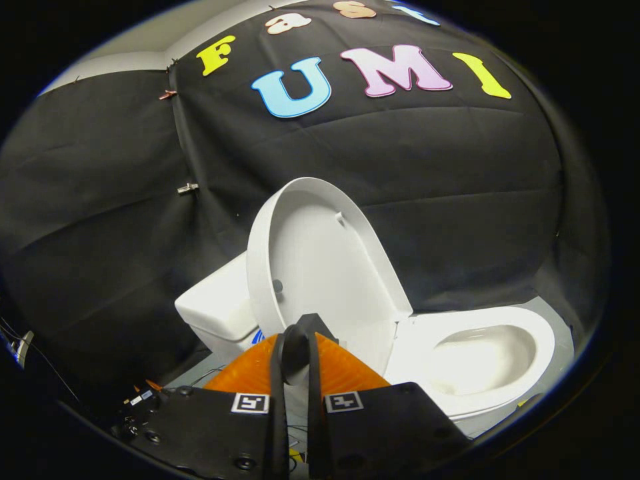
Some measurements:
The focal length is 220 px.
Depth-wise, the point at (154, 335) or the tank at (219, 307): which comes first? Going with the tank at (219, 307).
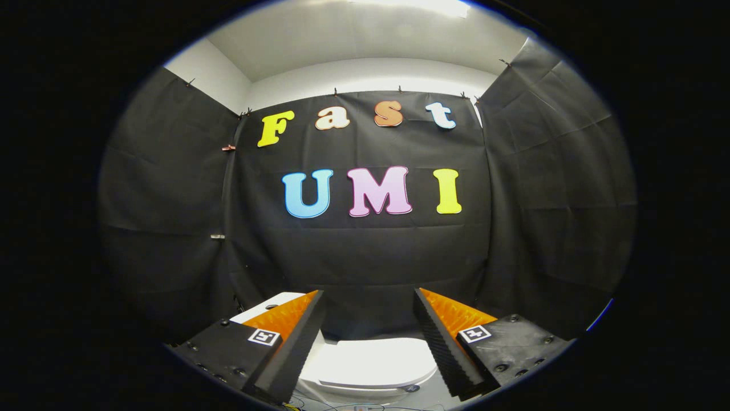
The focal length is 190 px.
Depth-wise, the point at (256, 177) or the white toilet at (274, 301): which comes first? Going with the white toilet at (274, 301).
